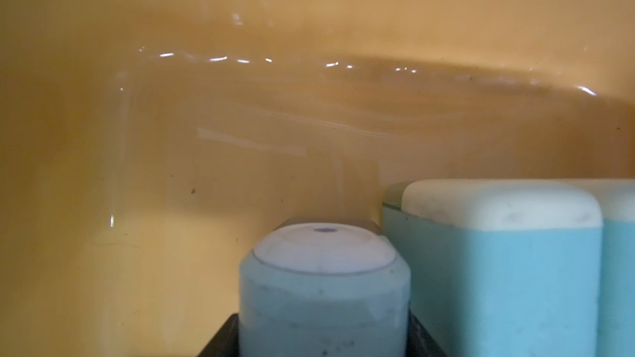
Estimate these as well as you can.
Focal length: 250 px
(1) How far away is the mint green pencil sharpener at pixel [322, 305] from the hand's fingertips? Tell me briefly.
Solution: Roughly 0.039 m.
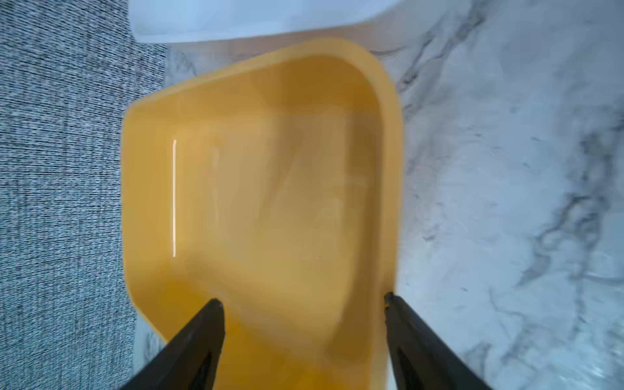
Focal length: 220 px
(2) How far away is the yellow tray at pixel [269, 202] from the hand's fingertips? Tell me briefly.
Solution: Roughly 0.131 m.
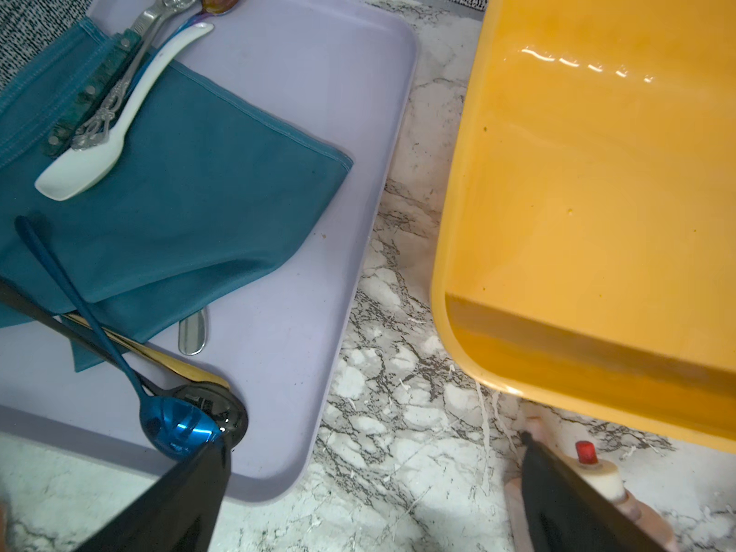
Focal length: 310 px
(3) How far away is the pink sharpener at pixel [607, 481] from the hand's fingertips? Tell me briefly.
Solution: Roughly 0.147 m.
